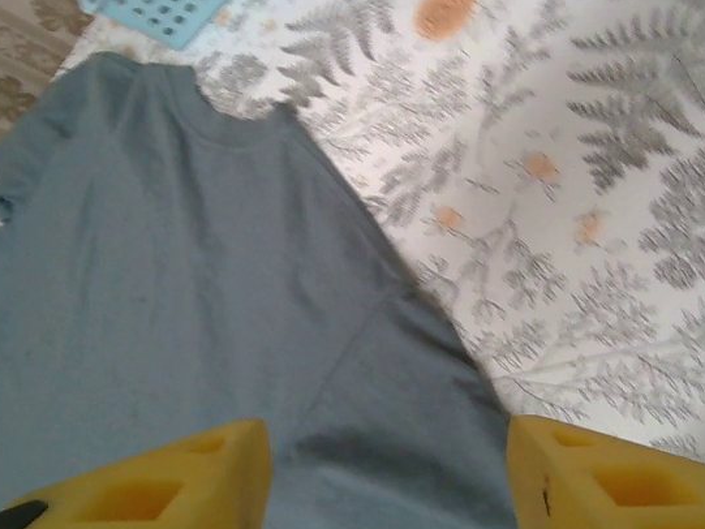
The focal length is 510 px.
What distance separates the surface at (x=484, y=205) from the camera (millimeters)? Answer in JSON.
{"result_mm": 279}

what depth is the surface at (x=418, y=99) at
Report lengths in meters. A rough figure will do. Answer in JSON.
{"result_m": 0.32}

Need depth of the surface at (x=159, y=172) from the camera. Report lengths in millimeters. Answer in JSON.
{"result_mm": 456}

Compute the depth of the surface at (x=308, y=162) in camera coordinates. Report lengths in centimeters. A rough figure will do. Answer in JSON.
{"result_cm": 36}

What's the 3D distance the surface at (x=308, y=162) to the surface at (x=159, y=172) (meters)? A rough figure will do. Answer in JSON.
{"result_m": 0.17}

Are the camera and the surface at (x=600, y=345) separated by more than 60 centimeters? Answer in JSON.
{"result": false}

